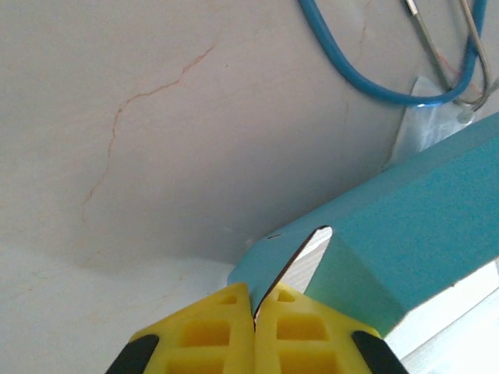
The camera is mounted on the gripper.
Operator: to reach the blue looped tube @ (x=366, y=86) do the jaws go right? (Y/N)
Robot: Y
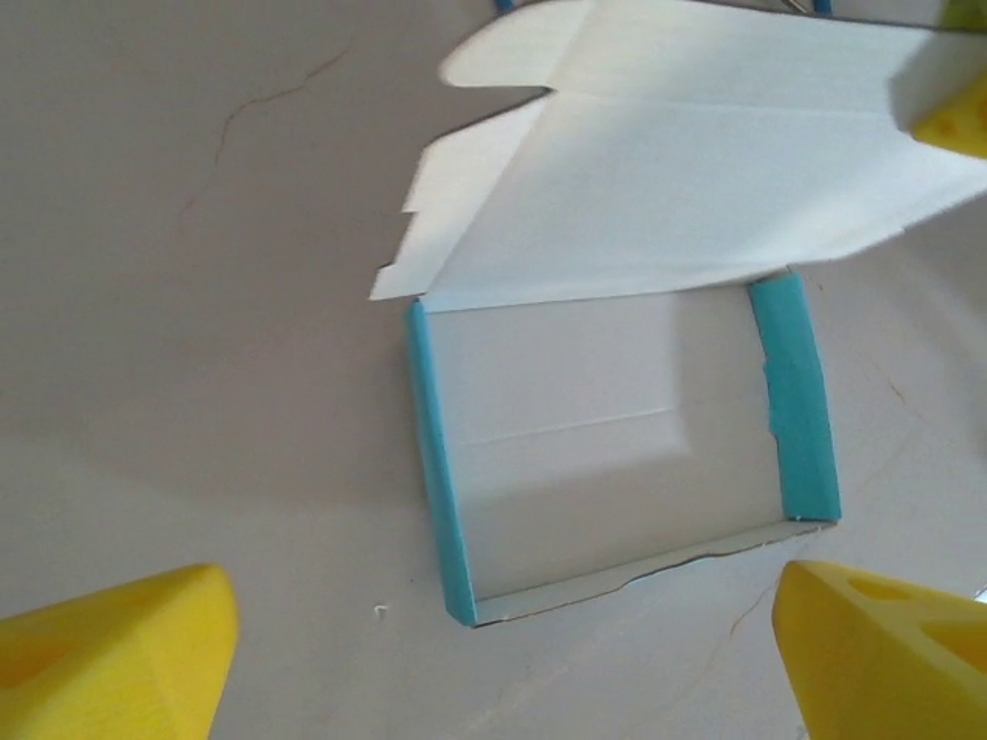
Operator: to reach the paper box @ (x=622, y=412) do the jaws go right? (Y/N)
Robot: Y
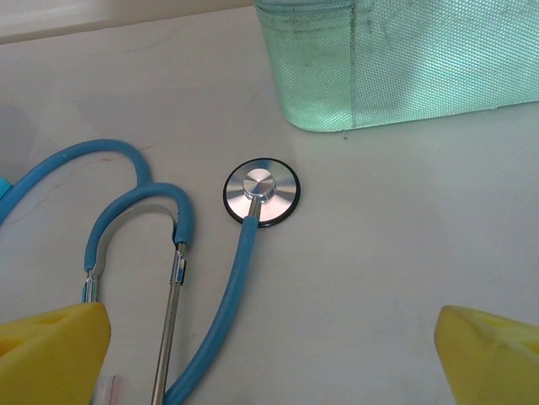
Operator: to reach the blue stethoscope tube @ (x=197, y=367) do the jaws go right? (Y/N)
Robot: N
